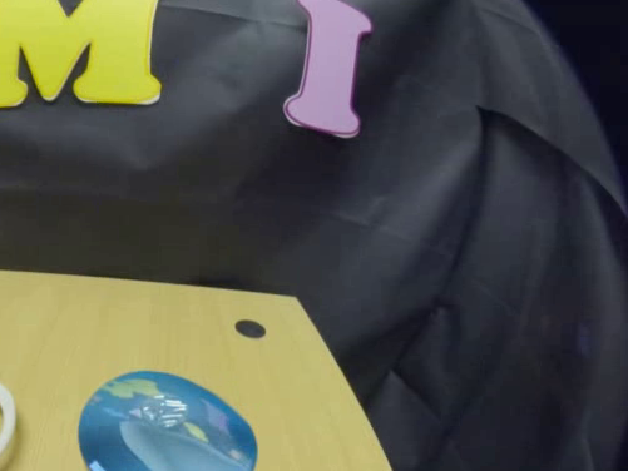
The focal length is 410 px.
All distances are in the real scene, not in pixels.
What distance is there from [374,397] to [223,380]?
0.711m

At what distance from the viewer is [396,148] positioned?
825 mm

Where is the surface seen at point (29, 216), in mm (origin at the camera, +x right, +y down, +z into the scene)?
(-489, -70, 614)

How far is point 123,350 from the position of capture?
50.8cm

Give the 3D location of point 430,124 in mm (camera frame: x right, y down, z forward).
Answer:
(268, -279, 843)

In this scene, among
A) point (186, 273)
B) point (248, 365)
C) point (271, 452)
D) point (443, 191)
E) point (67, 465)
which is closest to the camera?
point (67, 465)

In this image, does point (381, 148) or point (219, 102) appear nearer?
point (219, 102)

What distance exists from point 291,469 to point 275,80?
0.655 m

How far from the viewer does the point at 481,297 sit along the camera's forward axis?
92.0cm

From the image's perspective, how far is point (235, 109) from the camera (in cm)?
66.5

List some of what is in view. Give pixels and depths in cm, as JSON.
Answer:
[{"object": "rounded blue cap", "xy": [168, 454], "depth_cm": 6.1}, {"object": "wooden table", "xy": [134, 341], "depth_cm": 53.8}]

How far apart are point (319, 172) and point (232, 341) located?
1.255 feet

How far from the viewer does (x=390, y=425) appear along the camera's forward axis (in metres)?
1.043

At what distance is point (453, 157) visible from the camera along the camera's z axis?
0.885 metres

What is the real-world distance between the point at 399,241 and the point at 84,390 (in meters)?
0.702

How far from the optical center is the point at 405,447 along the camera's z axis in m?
0.989

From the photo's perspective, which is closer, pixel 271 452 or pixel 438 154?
pixel 271 452

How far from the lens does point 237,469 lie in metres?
0.063
